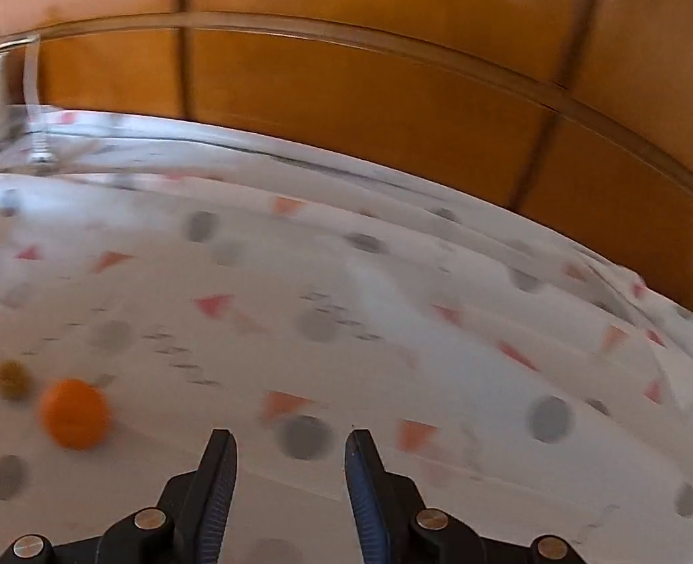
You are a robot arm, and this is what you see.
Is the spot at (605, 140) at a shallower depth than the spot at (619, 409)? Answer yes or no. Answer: no
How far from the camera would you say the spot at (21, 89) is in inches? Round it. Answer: about 17 inches
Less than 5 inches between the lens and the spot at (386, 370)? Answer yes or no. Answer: no
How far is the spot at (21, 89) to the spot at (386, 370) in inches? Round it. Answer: about 26 inches
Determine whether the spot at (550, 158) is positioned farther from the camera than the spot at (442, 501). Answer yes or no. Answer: yes
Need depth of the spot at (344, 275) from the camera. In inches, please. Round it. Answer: about 13 inches
